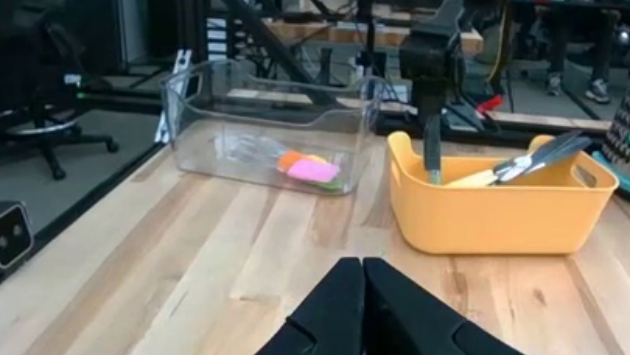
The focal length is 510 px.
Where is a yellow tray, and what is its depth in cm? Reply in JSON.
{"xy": [532, 215], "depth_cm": 46.0}
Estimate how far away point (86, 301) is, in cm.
39.5
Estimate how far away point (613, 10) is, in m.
3.15
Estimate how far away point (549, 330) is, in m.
0.39
